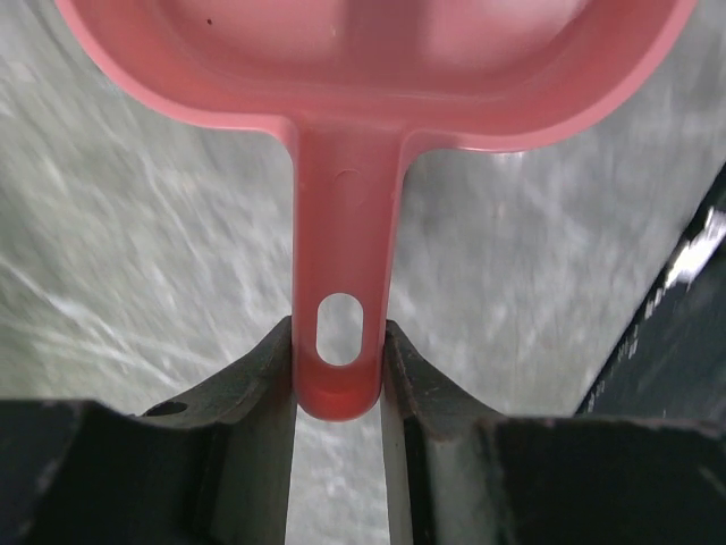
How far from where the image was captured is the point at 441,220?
0.168 m

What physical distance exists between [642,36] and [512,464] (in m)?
0.105

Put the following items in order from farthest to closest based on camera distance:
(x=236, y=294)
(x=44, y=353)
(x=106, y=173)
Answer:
(x=44, y=353), (x=236, y=294), (x=106, y=173)

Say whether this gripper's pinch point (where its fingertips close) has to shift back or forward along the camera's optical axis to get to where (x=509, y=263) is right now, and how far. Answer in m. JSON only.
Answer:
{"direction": "forward", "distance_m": 0.027}

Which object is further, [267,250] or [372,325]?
[267,250]

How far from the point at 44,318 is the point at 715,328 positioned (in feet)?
1.034

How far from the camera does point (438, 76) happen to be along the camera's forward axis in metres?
0.121

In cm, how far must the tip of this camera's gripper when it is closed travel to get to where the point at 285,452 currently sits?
5.2

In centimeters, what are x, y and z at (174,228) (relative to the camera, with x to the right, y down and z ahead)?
(-7.8, -1.9, 18.5)

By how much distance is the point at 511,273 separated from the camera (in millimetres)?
179

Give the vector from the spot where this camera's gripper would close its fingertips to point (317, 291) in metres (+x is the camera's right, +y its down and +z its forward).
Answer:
(-0.006, -0.014, -0.033)

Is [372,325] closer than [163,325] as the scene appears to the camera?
Yes

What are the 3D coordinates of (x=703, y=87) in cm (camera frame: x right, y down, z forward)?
(10.2, -5.6, 13.1)

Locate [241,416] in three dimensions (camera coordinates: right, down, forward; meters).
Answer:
(-0.019, 0.022, 0.069)

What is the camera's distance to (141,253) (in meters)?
0.195

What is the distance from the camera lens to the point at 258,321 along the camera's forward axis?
0.697 feet

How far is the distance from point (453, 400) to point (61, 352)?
0.248 meters

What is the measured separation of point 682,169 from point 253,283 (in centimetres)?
16.8

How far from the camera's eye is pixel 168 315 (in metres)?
0.217

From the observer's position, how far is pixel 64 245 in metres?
0.198

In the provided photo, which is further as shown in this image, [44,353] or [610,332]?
[44,353]

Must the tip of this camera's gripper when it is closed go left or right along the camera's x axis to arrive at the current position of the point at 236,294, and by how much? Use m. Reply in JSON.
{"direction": "left", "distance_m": 0.051}

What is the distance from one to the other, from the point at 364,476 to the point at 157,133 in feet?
0.773

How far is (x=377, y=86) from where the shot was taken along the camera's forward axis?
124 millimetres

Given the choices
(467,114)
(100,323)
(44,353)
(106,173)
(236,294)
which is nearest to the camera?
(467,114)

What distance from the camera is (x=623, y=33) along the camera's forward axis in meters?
0.102
